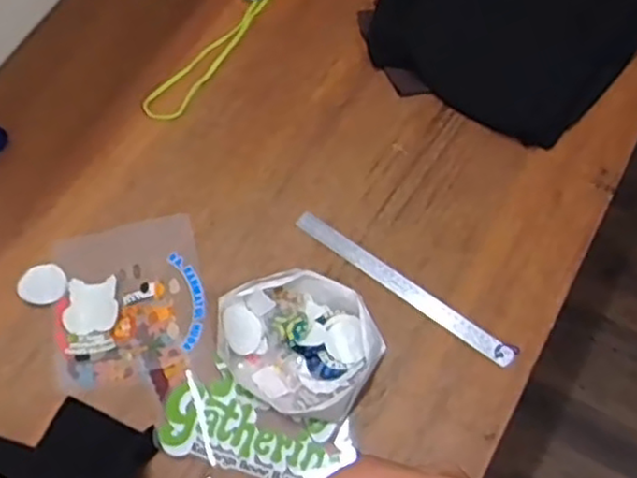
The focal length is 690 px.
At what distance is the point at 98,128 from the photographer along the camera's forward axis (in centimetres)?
104.9

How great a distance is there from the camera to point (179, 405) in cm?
83.8

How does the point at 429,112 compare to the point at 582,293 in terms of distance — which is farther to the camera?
the point at 582,293

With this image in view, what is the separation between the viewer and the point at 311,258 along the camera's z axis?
3.046ft

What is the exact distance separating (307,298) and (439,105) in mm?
358

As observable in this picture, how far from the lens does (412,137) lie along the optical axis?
100.3 centimetres

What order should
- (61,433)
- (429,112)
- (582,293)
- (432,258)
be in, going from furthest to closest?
(582,293) → (429,112) → (432,258) → (61,433)

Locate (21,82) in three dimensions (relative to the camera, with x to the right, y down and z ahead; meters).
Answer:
(-0.456, -0.238, 1.114)

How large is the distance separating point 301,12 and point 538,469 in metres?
1.104

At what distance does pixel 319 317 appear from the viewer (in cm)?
86.5

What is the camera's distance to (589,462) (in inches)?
59.35

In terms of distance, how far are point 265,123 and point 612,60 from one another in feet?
1.680

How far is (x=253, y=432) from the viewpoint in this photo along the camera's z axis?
0.823 m

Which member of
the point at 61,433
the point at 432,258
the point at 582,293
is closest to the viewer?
the point at 61,433

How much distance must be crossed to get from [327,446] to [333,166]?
39.1 centimetres

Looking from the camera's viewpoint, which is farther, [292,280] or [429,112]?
[429,112]

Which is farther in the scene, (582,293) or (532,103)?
(582,293)

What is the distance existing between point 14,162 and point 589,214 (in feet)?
2.687

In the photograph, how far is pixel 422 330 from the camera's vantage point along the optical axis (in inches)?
34.11

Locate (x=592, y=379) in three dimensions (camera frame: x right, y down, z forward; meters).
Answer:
(0.649, 0.332, 1.587)

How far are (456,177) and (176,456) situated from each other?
1.716ft

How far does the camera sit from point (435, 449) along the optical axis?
0.807 metres

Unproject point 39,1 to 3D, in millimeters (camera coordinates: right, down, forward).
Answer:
(-439, -373, 1152)
